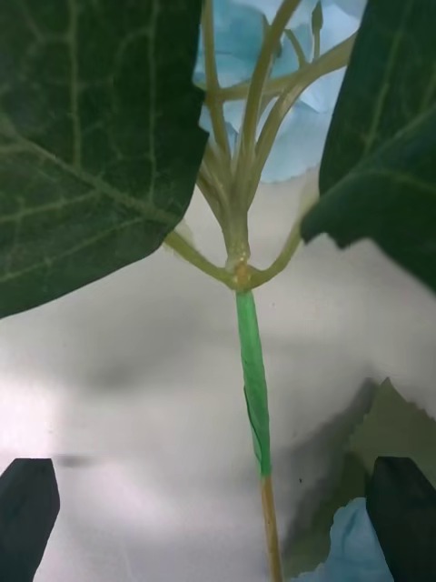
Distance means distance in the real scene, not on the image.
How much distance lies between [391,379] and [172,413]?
0.245ft

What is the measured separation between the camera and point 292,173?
0.376 feet

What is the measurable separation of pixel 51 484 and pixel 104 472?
0.019m

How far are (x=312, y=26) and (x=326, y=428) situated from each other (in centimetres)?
13.1

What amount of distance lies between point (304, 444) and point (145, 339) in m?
0.064

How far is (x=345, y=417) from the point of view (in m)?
0.120

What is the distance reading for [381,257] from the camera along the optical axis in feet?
0.388

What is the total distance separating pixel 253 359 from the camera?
0.385 feet

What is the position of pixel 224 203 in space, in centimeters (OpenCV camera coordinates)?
(0.3, -2.8, 11.3)

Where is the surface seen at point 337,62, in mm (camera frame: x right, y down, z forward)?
(39, -73, 113)

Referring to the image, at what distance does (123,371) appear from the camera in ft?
0.377

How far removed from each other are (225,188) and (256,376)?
61mm

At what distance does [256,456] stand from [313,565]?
4.4 centimetres

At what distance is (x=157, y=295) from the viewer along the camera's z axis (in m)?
0.114

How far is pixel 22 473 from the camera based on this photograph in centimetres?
9.0

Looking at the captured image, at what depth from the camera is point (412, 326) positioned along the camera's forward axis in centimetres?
12.0

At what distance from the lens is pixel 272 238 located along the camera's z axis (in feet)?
0.379

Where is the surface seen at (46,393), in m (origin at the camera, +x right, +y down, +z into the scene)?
(-0.054, 0.033, 0.114)
